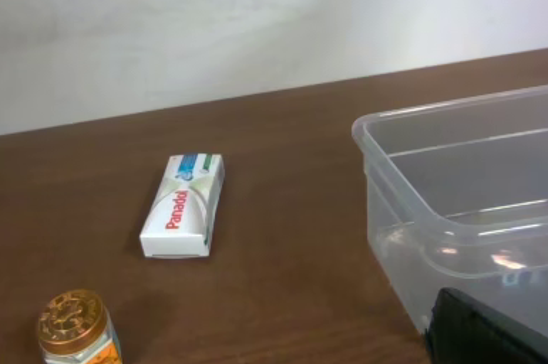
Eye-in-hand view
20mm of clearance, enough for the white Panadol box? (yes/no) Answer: no
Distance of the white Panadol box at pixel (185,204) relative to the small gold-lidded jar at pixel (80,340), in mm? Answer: The distance is about 152mm.
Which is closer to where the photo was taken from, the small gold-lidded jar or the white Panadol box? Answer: the small gold-lidded jar
